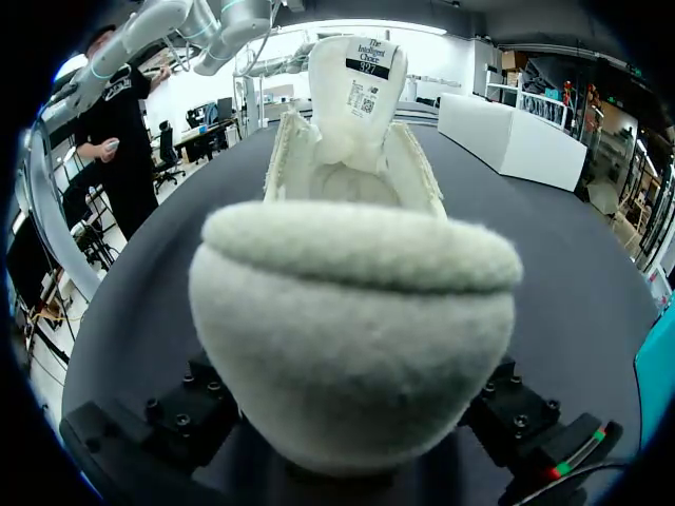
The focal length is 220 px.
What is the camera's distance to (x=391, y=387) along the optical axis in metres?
0.043

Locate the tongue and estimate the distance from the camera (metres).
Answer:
(359,85), 0.109 metres

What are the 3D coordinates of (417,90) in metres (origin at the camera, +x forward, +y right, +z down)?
(2.758, 1.050, -2.797)

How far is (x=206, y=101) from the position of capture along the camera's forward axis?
107.40 inches

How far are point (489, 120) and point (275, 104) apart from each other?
429.2cm

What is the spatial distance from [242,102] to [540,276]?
2.193 meters

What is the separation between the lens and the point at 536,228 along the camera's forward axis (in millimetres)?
223

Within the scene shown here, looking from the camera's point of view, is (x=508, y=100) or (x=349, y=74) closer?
(x=349, y=74)

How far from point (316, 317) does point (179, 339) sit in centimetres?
16.1

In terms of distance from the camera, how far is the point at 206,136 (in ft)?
4.149

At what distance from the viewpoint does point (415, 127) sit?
2.136 ft

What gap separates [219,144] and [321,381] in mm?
3448

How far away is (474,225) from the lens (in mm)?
222

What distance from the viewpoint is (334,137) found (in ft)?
0.438

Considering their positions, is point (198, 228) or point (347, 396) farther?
point (198, 228)

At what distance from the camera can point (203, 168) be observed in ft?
1.436

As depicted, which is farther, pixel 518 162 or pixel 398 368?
pixel 518 162

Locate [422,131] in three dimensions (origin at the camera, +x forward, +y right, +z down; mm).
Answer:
(595, 219, -407)
